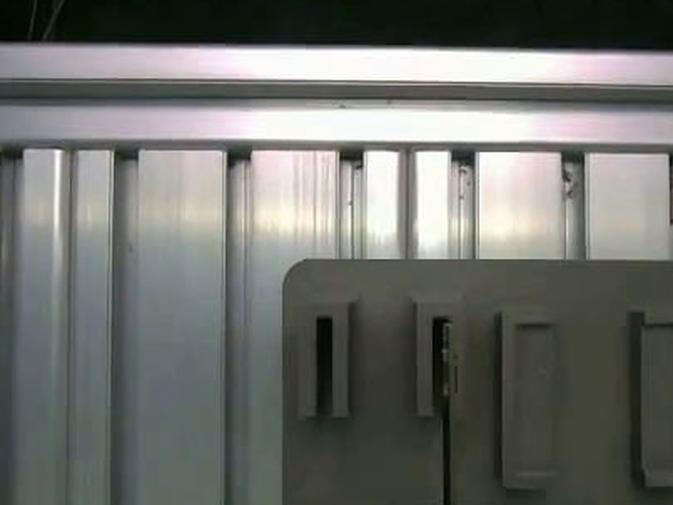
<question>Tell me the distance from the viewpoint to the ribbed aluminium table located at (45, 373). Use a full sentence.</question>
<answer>The estimated depth of the ribbed aluminium table located at (45, 373) from the camera is 0.24 meters.</answer>
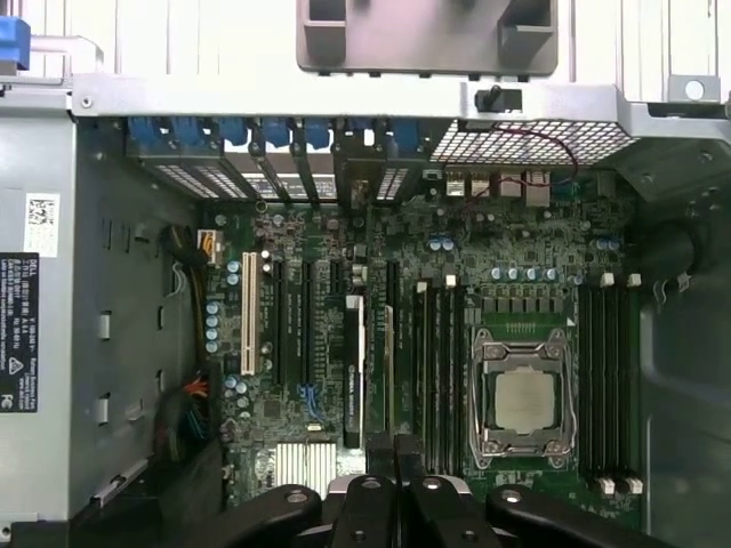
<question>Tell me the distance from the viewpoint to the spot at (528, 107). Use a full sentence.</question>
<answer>The estimated depth of the spot at (528, 107) from the camera is 0.19 meters.</answer>
